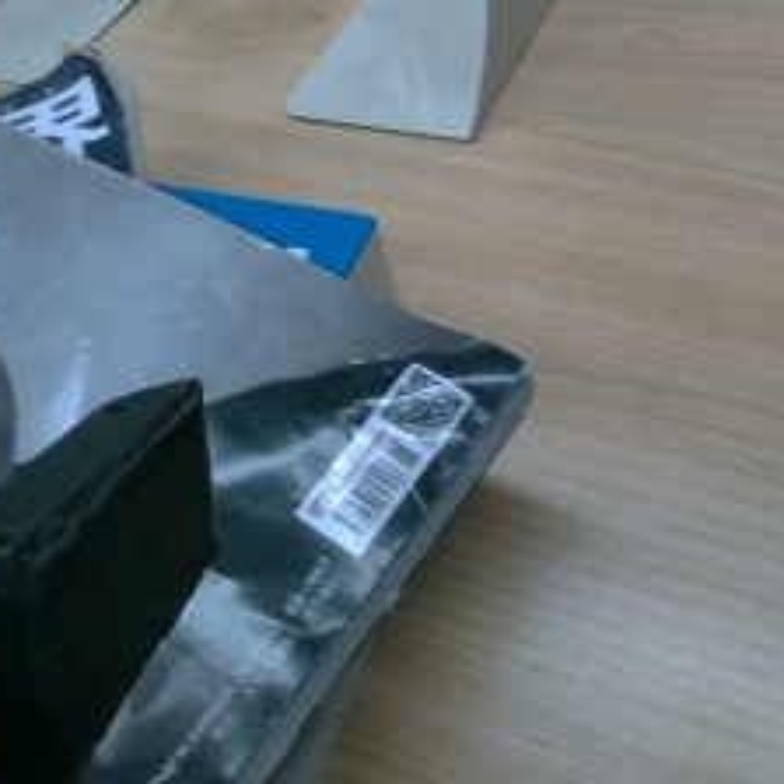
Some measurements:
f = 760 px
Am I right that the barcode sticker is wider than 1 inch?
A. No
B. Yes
A.
